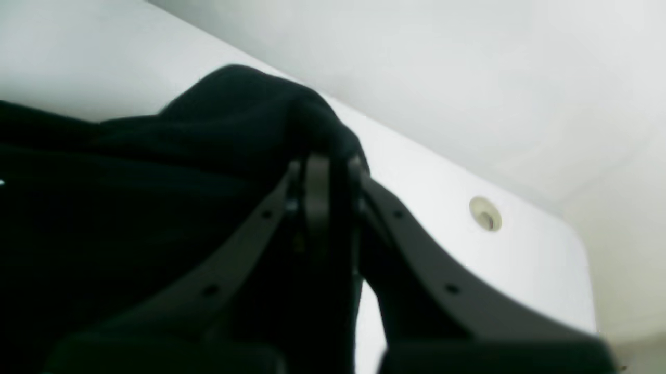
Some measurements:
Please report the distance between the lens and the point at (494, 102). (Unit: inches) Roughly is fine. 20 inches
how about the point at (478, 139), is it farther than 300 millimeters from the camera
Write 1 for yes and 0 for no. 1
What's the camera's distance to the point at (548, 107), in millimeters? 489 millimeters
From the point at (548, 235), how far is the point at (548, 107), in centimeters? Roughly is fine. 26 centimeters
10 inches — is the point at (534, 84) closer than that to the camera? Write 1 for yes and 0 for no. 0
